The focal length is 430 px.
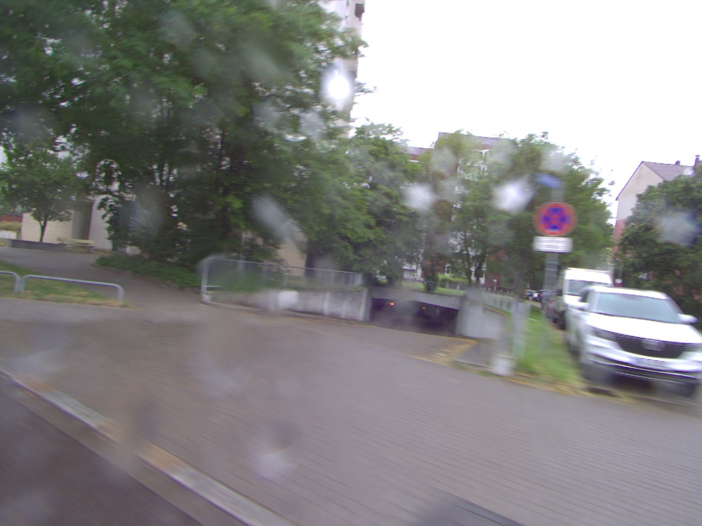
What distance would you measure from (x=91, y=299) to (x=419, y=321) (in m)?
34.7

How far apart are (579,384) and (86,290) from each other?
11.4 metres

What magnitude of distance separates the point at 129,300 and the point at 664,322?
11.6 meters

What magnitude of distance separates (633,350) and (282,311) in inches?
423

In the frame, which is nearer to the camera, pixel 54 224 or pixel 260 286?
pixel 260 286

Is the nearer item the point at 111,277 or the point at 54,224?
the point at 111,277

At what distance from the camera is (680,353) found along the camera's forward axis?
670 cm

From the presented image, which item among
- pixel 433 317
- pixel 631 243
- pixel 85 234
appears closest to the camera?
pixel 85 234

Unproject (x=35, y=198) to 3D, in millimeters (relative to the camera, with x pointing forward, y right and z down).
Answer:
(24545, -16963, -3327)

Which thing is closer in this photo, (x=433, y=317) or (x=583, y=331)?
(x=583, y=331)

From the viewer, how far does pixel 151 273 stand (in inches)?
609

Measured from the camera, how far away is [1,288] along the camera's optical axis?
32.7 feet

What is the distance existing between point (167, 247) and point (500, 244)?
56.6 ft

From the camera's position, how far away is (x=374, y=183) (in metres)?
29.1

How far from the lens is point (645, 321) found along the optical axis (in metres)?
7.50

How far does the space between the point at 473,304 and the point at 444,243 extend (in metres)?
6.75

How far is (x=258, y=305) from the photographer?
14.1m

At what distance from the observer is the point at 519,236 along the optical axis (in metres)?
25.0

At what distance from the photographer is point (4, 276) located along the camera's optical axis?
10885mm

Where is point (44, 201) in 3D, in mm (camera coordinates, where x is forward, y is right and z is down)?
(27127, -18274, -3505)

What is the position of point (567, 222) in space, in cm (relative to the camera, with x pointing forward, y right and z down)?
(743, 382, -69)

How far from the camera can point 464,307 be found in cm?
3077

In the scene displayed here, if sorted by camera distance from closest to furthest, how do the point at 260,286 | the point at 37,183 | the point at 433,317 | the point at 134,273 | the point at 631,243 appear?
the point at 260,286 < the point at 134,273 < the point at 37,183 < the point at 631,243 < the point at 433,317
